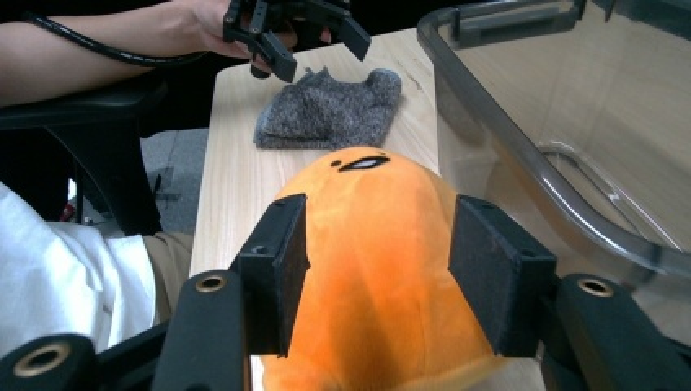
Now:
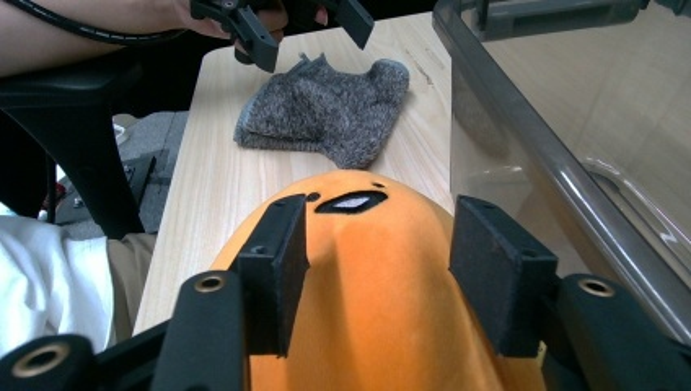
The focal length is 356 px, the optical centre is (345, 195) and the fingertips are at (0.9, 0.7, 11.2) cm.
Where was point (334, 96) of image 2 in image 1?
[339, 101]
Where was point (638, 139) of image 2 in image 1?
[589, 121]
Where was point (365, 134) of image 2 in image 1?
[367, 130]
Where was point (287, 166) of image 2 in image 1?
[301, 162]
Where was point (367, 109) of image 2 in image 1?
[366, 111]
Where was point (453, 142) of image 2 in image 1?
[439, 135]
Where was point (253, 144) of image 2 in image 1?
[270, 144]
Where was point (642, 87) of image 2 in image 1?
[587, 78]
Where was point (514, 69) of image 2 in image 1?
[481, 71]
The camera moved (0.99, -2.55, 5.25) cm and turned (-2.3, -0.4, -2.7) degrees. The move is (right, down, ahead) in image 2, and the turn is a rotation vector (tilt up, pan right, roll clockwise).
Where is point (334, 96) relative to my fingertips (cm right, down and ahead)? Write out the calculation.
Match in image 1: (339, 101)
Lens distortion: small
Corrected for the turn = (339, 101) rotated by (2.3, 0.4, 2.7) degrees = (346, 85)
Disparity in x = 346 - 334 = 12 px
Pixels from centre = 346 - 345 = 1 px
Depth = (focal length · move right - pixels from centre · move ahead) / disparity = (356 · 0.99 - 1 · 5.25) / 12 = (352.44 - 5.25) / 12 = 347.19 / 12 = 28.9 cm
Right of the camera = (x - centre x) · depth / focal length = (334 - 345) · 28.9 / 356 = -0.9 cm
Down from the camera = (y - centre y) · depth / focal length = (96 - 195) · 28.9 / 356 = -8.0 cm
Offset = (right, down, depth) - fingertips = (-0.9, -8.0, 28.9) - (0.9, 0.7, 11.2) = (-1.8, -8.7, 17.7) cm
Would closing now pinch that exact spot? no
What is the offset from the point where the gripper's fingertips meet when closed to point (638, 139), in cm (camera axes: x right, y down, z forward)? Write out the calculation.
Match in image 1: (589, 121)
Lens distortion: small
Corrected for the turn = (589, 121) rotated by (2.3, 0.4, 2.7) degrees = (598, 117)
Disparity in x = 598 - 638 = -40 px
Pixels from centre = 598 - 345 = 253 px
Depth = (focal length · move right - pixels from centre · move ahead) / disparity = (356 · 0.99 - 253 · 5.25) / (-40) = (352.44 - 1328.25) / (-40) = -975.81 / (-40) = 24.4 cm
Right of the camera ≈ 20.3 cm
Down from the camera ≈ -3.9 cm
Offset = (right, down, depth) - fingertips = (20.3, -3.9, 24.4) - (0.9, 0.7, 11.2) = (19.4, -4.6, 13.2) cm
Would closing now pinch that exact spot? no
